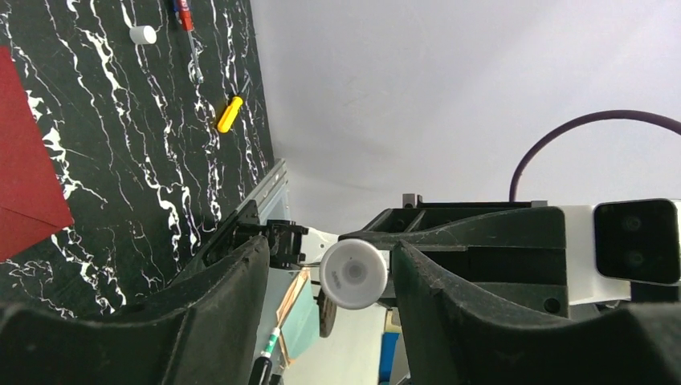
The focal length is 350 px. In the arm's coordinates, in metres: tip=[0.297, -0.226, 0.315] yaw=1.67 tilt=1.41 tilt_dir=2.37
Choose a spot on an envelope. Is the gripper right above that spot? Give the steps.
Envelope: at (34, 208)
Where the gripper would land: left of the picture
Error right in the picture ≈ 0.100 m
Error up in the picture ≈ -0.023 m
Picture right, in the arm's axes = (cos(yaw), sin(yaw)) = (cos(1.67), sin(1.67)) = (-0.099, 0.995)
Picture up, in the arm's axes = (-sin(yaw), cos(yaw)) = (-0.995, -0.099)
Move = error right × picture right + error up × picture up = 0.100 × (-0.099, 0.995) + (-0.023) × (-0.995, -0.099) = (0.013, 0.102) m
New position = tip + move = (0.297, -0.226) + (0.013, 0.102) = (0.310, -0.124) m
Distance to move = √(0.013² + 0.102²) = 0.103 m
Lined up (within 0.02 m)? 0.103 ≥ 0.02, so no
